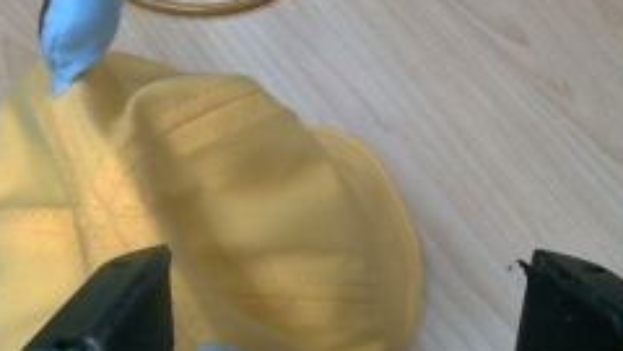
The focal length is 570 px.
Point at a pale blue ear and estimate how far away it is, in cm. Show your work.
Position in the image: (81, 9)
Edges: (42, 23), (118, 23)
Size in pixels = 118 - 42 = 76 px
Physical size ≈ 1.8 cm
Distance = focal length · physical size / size in pixels = 570 · 1.8 / 76 = 13.5 cm
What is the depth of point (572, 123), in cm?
29.6
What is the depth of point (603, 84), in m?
0.302
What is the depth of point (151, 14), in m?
0.288
